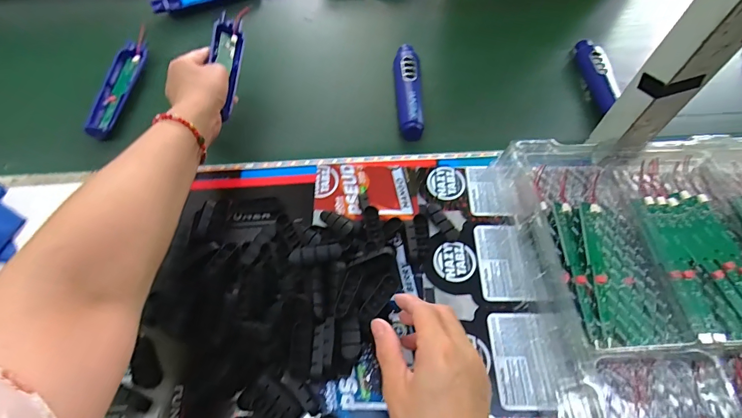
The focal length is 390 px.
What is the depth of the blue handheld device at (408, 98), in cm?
54.7
